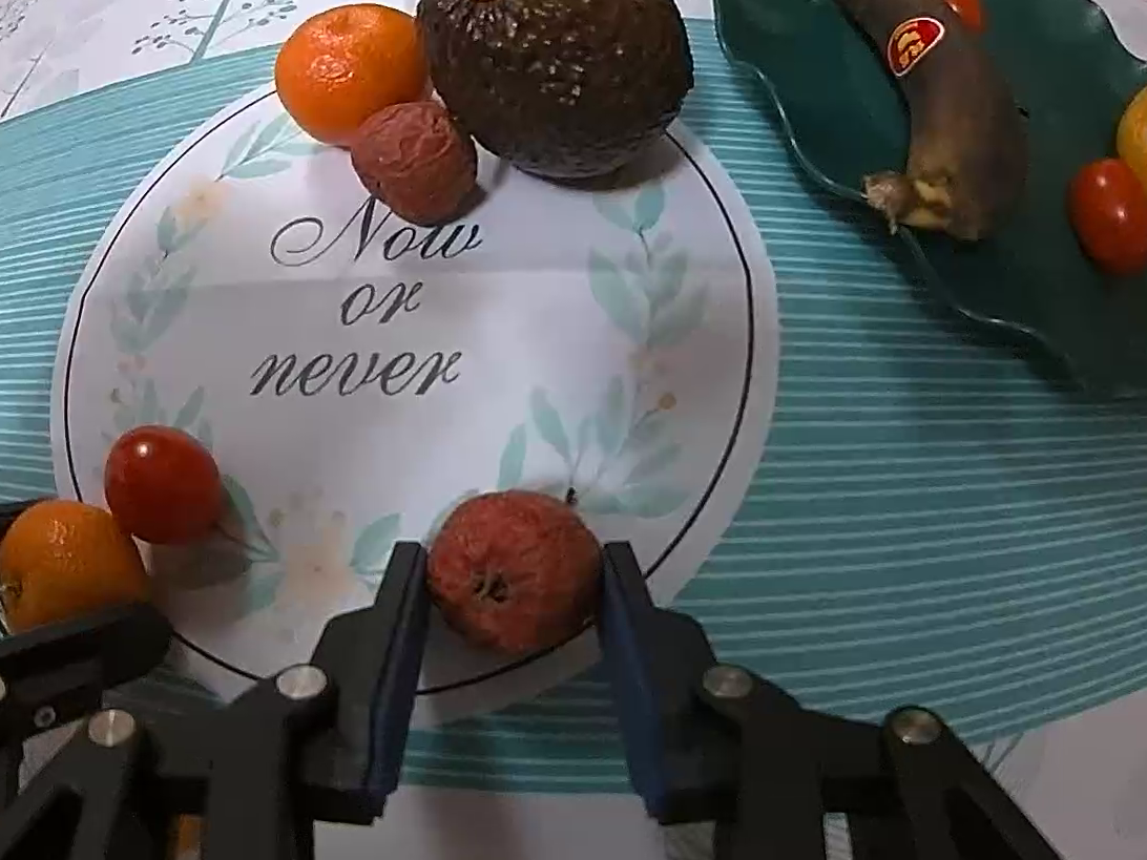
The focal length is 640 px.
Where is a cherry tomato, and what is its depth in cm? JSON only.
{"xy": [161, 474], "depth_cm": 12.0}
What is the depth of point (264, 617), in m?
0.128
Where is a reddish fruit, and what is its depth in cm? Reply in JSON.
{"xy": [511, 563], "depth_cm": 10.6}
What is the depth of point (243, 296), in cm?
16.0
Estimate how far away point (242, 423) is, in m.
0.146
